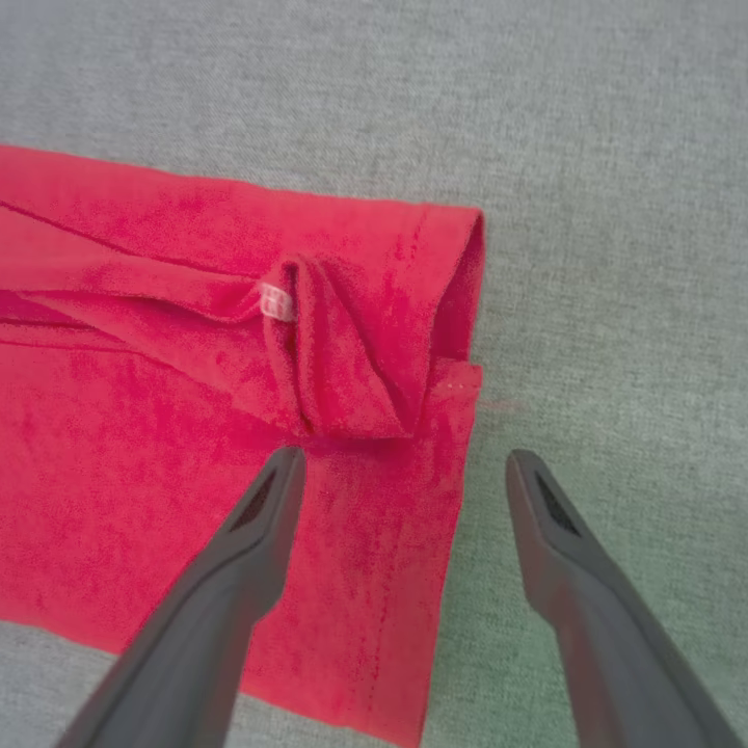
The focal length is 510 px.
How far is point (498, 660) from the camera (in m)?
0.127
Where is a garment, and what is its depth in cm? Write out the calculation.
Location: (49, 330)
Opposite edges: (46, 627), (118, 165)
Span in the image = √((118 - 46)² + (627 - 165)²) = 468 px
Real span ≈ 13.2 cm
Depth = focal length · real span / span in the image = 510 · 13.2 / 468 = 14.4 cm
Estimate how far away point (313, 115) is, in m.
0.159
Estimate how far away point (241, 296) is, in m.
0.130
